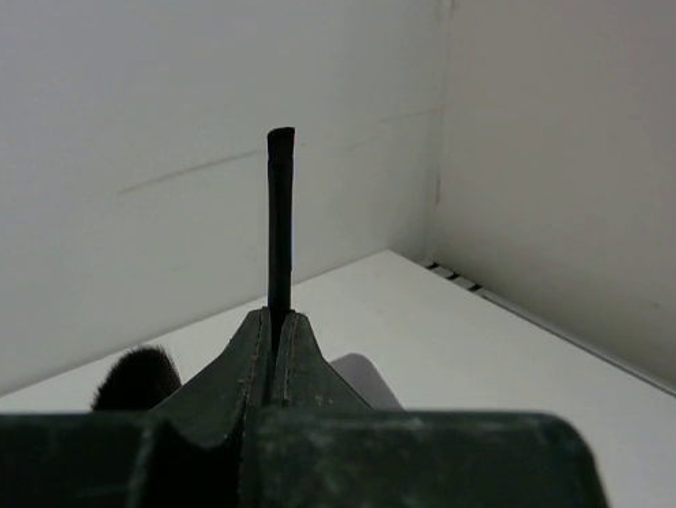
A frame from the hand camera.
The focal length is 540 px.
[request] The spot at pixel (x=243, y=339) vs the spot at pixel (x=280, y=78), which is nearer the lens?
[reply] Should be the spot at pixel (x=243, y=339).
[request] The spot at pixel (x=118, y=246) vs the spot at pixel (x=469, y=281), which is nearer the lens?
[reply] Should be the spot at pixel (x=118, y=246).
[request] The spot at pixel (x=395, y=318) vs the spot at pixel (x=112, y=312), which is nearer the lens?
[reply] Should be the spot at pixel (x=112, y=312).
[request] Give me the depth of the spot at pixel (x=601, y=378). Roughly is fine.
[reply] Somewhere near 43 cm.
